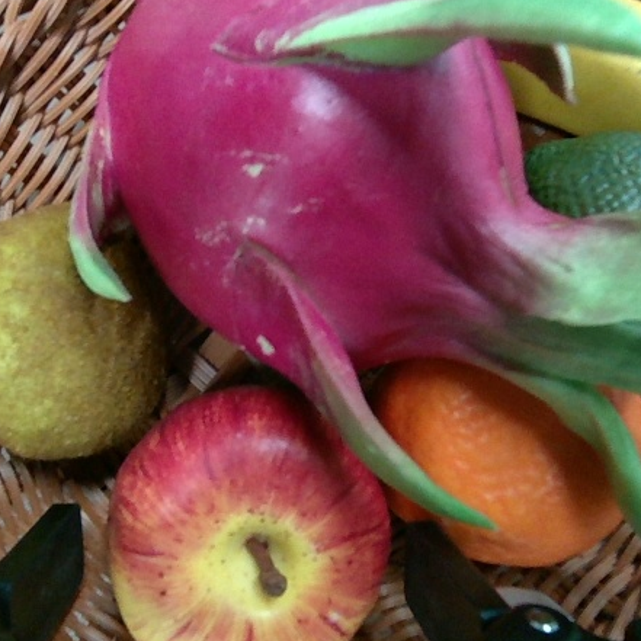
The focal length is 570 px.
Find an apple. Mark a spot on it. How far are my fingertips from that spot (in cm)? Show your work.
Where the fingertips would meet: at (248, 541), depth: about 16.4 cm
Apple: at (252, 537), depth: about 12.7 cm
Ahead = object depth - fingertip depth = 12.7 - 16.4 = -3.7 cm
Right of the fingertips: about 0.3 cm
Down from the fingertips: about -1.5 cm
Total distance = sqrt(ahead^2 + right^2 + down^2) = sqrt((-3.7)^2 + 0.3^2 + (-1.5)^2) = 4.0 cm
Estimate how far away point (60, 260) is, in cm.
13.9
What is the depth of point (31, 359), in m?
0.14
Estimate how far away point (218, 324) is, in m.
0.13
